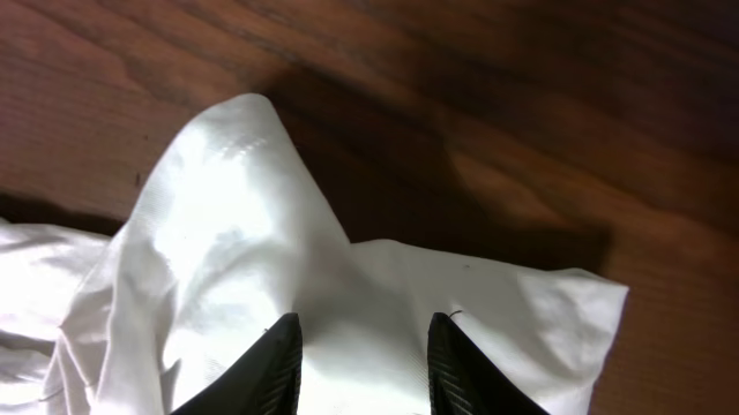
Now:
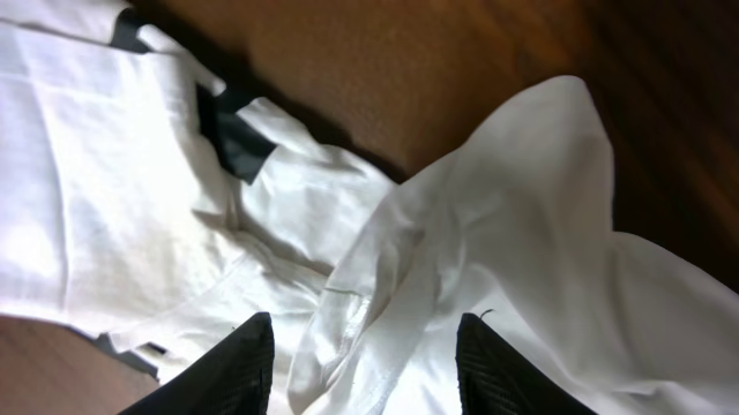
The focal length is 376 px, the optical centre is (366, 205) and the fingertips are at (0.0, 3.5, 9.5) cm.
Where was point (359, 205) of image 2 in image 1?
[70, 275]
